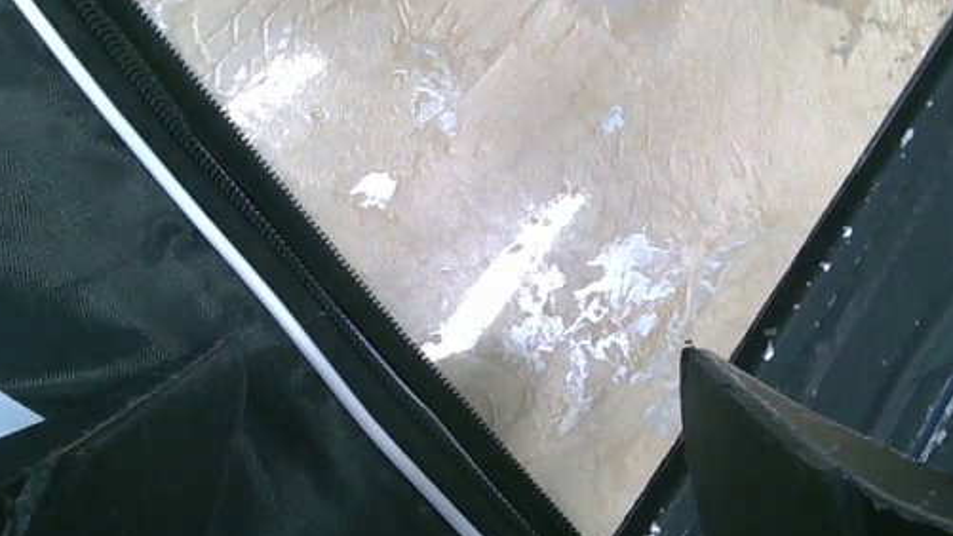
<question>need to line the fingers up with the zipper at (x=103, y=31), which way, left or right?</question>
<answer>Left!</answer>
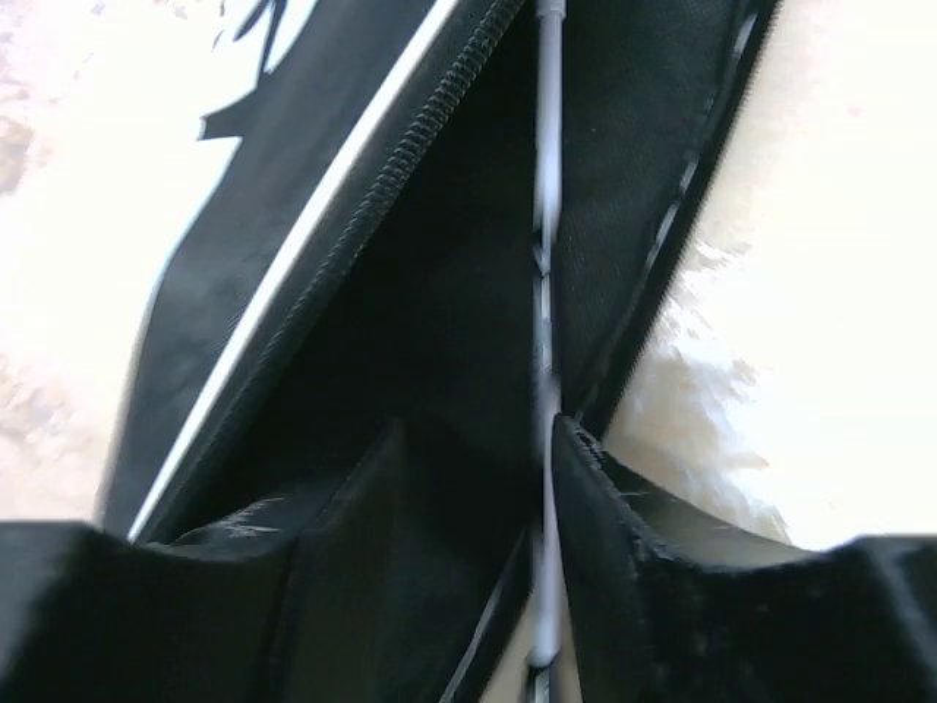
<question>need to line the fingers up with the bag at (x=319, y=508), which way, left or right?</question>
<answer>Left!</answer>
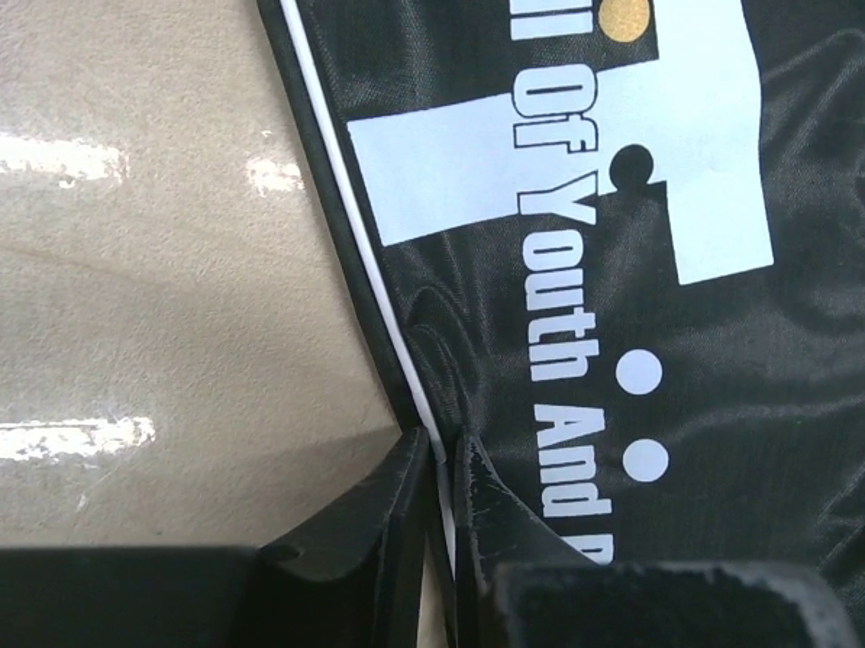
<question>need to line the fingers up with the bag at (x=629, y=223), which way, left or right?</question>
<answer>Right!</answer>
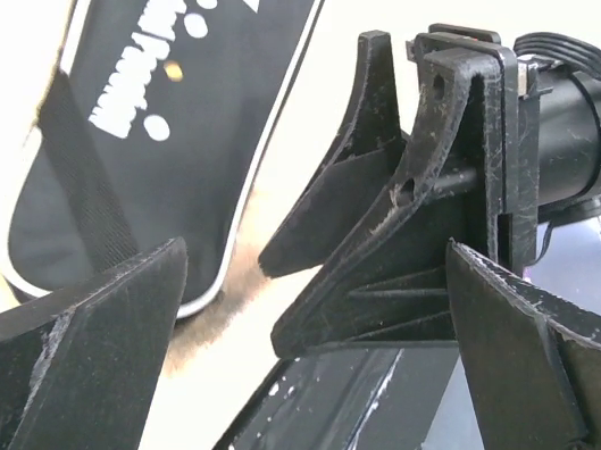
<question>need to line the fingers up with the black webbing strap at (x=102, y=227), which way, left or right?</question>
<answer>Left!</answer>
